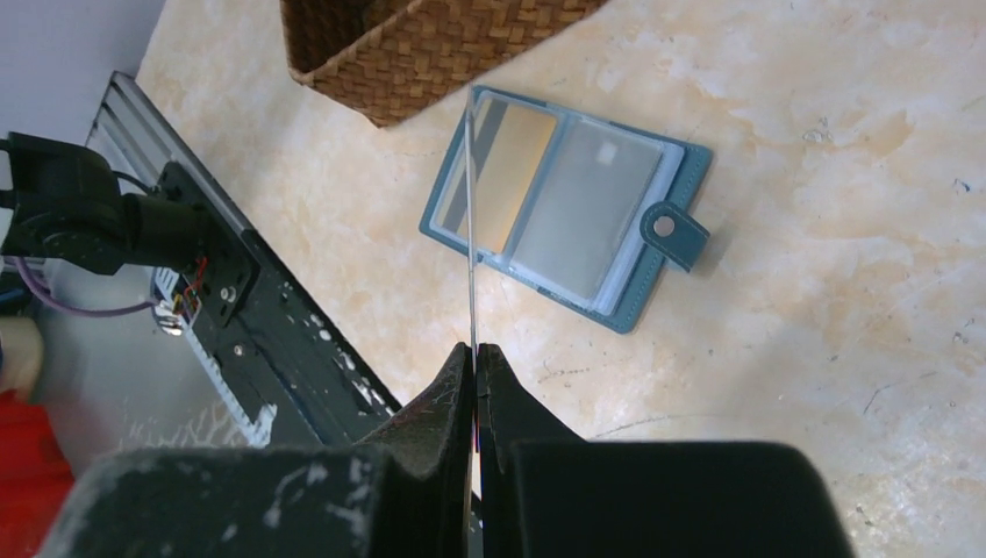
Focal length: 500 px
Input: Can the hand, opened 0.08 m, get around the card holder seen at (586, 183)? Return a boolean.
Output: false
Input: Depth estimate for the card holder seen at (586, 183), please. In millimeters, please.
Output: 278 mm
